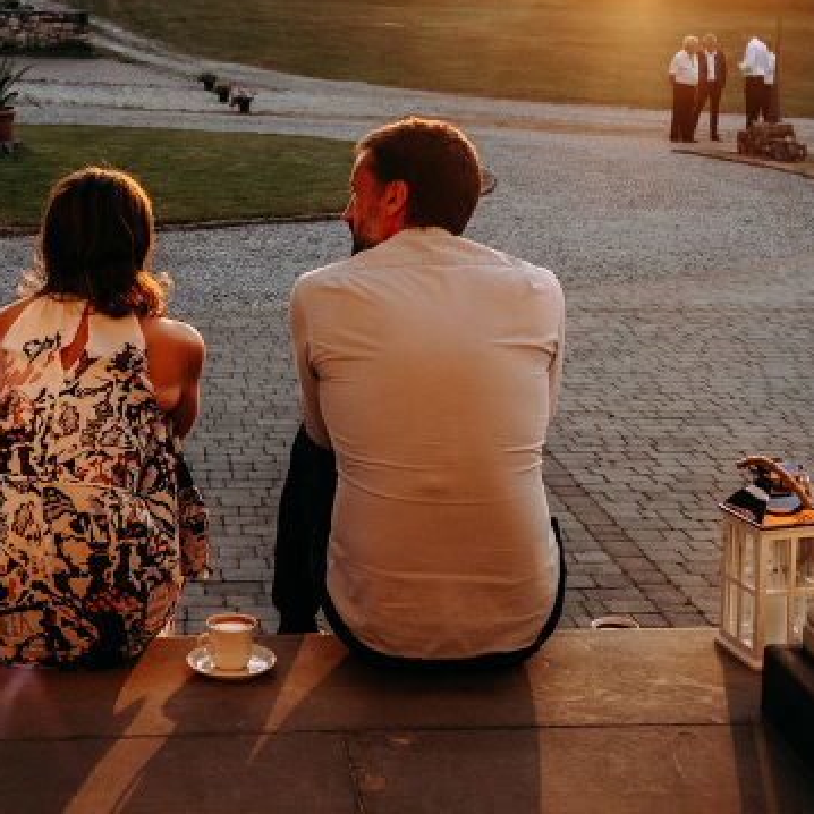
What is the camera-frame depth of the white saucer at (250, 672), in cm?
341.4
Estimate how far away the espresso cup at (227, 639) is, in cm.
338.5
